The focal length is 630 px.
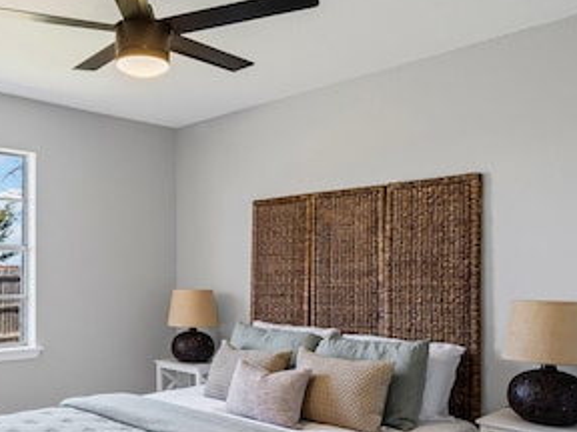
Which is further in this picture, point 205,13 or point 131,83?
point 131,83

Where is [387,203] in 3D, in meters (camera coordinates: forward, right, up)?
(3.82, 0.55, 0.07)

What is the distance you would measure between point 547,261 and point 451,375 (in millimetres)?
719

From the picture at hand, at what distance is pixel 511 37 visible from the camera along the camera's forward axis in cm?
348

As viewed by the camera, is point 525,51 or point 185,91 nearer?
point 525,51

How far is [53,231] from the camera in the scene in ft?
13.9

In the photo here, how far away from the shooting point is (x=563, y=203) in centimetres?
329

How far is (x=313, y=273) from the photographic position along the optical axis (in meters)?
4.10

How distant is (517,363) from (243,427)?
1.41 meters

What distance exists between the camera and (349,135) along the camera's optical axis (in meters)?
4.05

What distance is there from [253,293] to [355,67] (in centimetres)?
165

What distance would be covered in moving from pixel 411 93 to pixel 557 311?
1.49m

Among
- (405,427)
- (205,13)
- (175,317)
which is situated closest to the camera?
(205,13)

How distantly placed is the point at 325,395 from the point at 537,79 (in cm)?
186

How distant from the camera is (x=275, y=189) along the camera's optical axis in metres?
4.40

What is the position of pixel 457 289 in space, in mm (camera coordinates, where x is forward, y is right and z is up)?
(3516, 863, -393)

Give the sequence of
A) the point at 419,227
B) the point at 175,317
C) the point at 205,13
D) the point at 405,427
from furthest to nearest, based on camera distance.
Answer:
1. the point at 175,317
2. the point at 419,227
3. the point at 405,427
4. the point at 205,13

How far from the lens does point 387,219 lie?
3.81 m

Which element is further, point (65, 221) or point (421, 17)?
point (65, 221)

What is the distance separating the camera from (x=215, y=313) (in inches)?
177

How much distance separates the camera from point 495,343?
3.42 meters

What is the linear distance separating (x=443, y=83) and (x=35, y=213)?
269 cm

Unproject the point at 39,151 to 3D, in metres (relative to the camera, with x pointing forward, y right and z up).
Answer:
(4.19, -1.73, 0.46)
